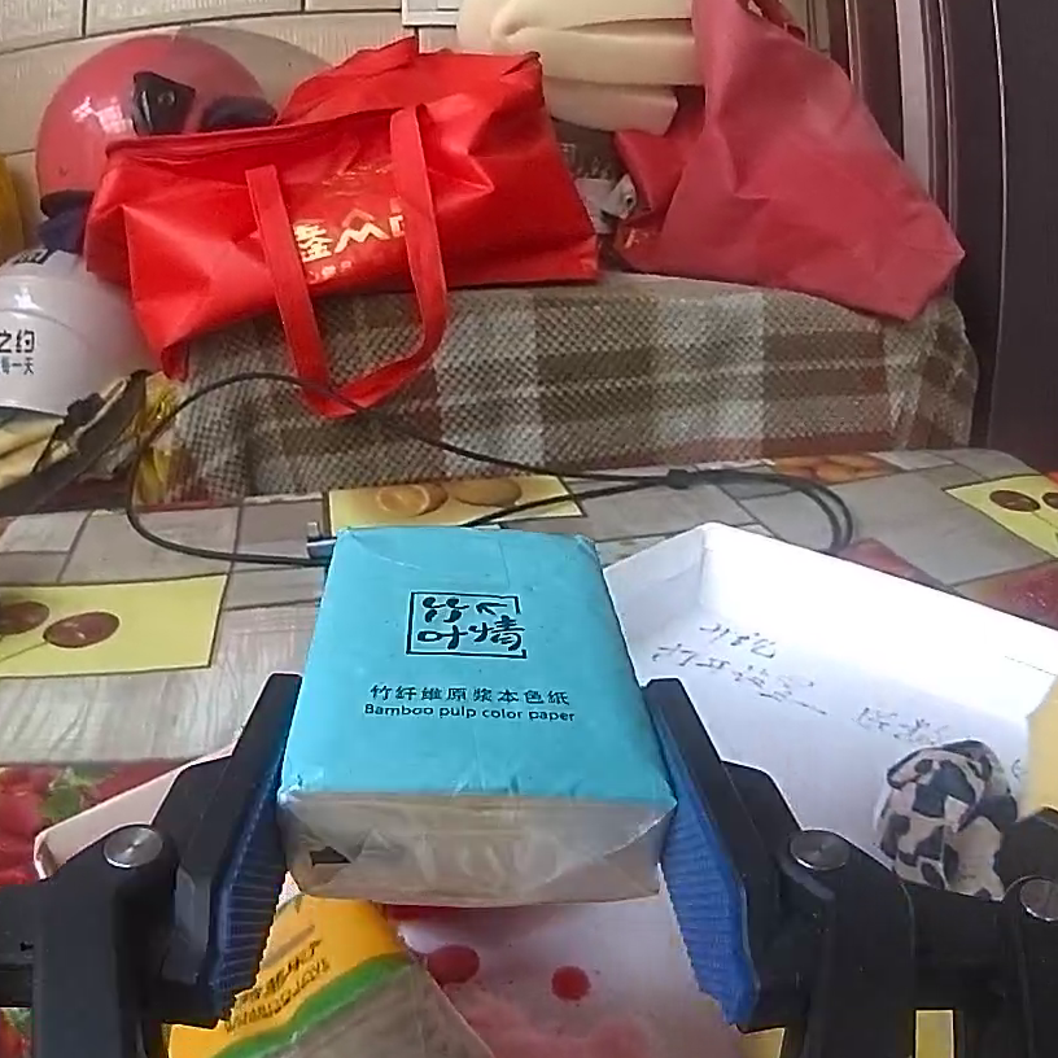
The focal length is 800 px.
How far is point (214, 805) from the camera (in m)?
0.084
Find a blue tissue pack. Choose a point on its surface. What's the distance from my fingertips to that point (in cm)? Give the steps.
Where the fingertips would meet: at (468, 717), depth ≈ 13.1 cm
Blue tissue pack: at (470, 746), depth ≈ 9.5 cm
Forward = object depth − fingertip depth = 9.5 − 13.1 = -3.6 cm
Right of the fingertips ≈ 0.0 cm
Down from the fingertips ≈ -0.6 cm
Total distance = √(forward² + right² + down²) = √((-3.6)² + 0.0² + (-0.6)²) = 3.6 cm
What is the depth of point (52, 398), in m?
0.647
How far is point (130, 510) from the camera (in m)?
0.490
